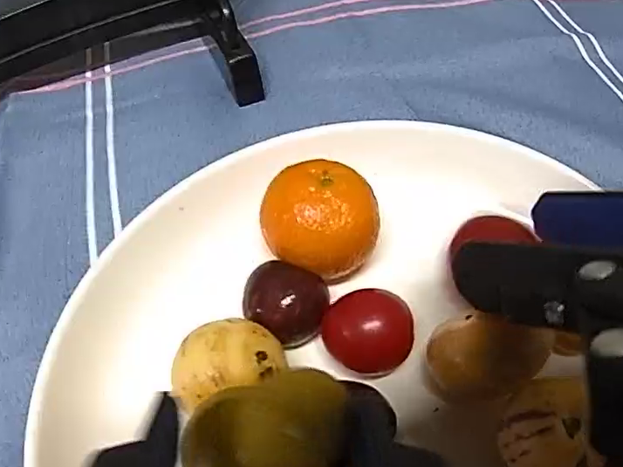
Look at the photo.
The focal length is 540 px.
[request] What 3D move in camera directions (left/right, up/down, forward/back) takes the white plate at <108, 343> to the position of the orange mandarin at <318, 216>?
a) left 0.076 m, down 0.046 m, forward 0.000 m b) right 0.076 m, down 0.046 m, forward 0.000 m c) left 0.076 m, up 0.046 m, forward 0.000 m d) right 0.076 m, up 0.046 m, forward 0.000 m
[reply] d)
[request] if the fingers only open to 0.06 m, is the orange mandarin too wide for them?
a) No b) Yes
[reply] a)
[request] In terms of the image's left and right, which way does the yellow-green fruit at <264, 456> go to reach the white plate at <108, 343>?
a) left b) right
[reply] a)
